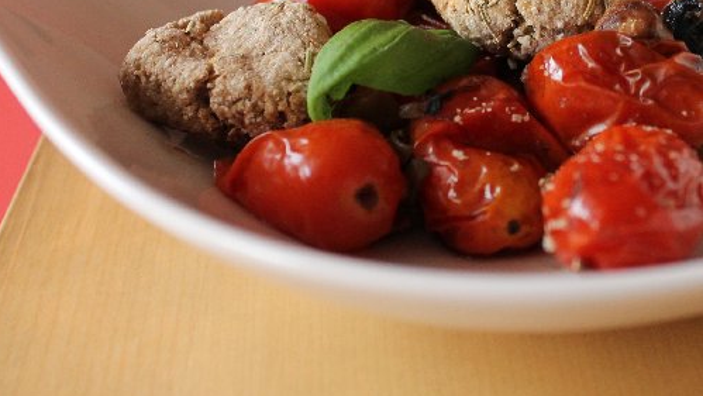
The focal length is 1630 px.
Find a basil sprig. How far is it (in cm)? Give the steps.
Position in the image: (385, 61)
Endpoints: (310, 76), (474, 45)
Apparent size = sqrt((474 - 310)**2 + (76 - 45)**2) = 167 px
Real size ~ 3.2 cm
Distance = focal length * real size / apparent size = 1630 * 3.2 / 167 = 31.2 cm
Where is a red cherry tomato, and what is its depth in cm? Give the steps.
Position in the image: (320, 182)
Endpoints: (216, 171), (405, 193)
Apparent size = sqrt((405 - 216)**2 + (193 - 171)**2) = 190 px
Real size ~ 3.5 cm
Distance = focal length * real size / apparent size = 1630 * 3.5 / 190 = 30.0 cm
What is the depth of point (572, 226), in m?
0.277
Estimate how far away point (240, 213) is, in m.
0.304
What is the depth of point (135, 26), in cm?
36.9
